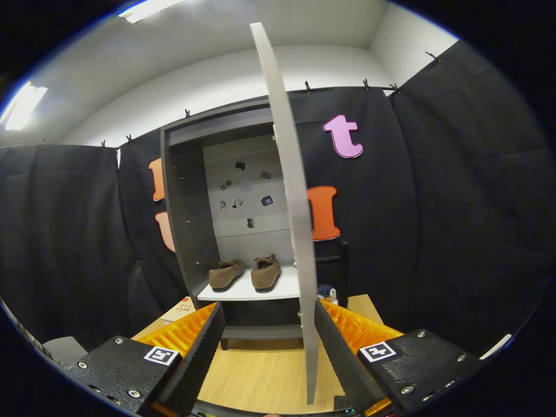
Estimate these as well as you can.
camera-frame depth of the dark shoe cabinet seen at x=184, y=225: 0.57 meters
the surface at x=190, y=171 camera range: 0.65 meters
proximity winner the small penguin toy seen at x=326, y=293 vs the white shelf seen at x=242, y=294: the white shelf
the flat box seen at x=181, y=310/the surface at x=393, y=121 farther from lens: the surface at x=393, y=121
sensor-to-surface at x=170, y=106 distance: 1.12 meters
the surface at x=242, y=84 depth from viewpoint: 1.08 meters
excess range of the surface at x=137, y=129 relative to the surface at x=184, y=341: 1.04 meters
